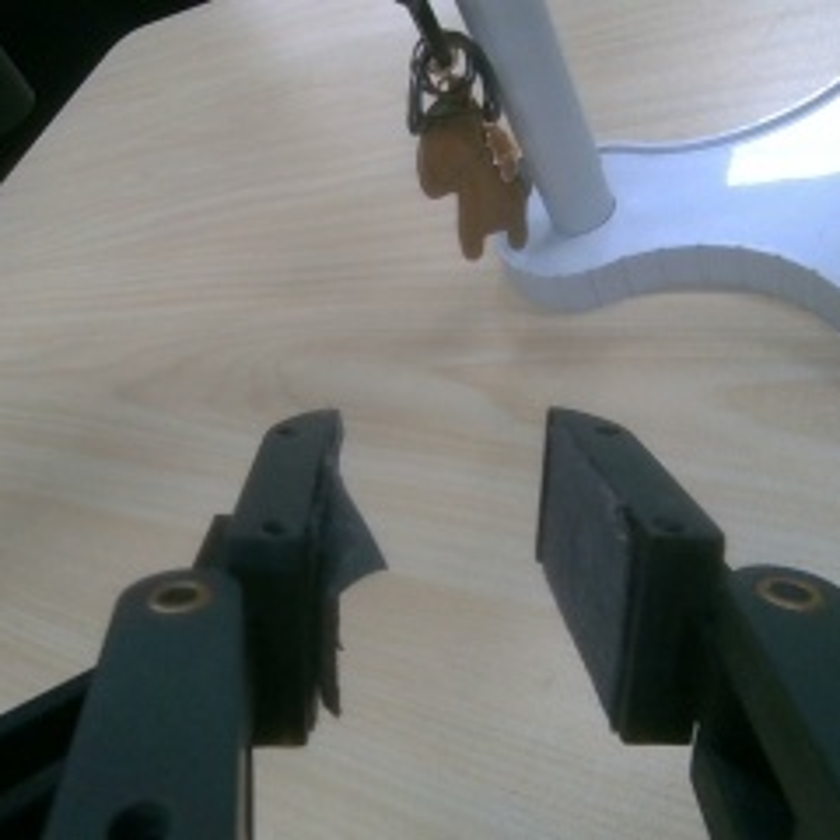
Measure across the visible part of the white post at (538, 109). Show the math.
True span ≈ 1.8 cm
Opposite edges: (511, 121), (575, 94)
Apparent span = √((575 − 511)² + (121 − 94)²) = 69 px
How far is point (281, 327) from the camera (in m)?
0.299
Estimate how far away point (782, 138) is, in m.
0.210
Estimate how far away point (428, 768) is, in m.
0.178
